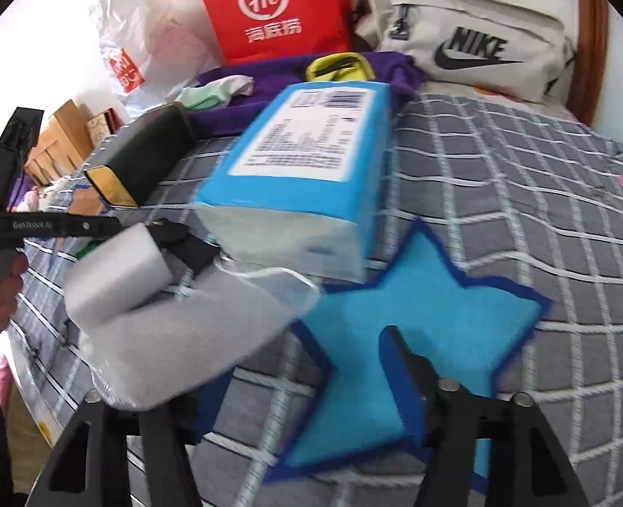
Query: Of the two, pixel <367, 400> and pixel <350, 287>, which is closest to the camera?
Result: pixel <367, 400>
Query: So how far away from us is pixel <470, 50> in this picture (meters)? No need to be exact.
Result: around 0.26 meters
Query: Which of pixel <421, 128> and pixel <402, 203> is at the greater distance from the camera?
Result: pixel <421, 128>
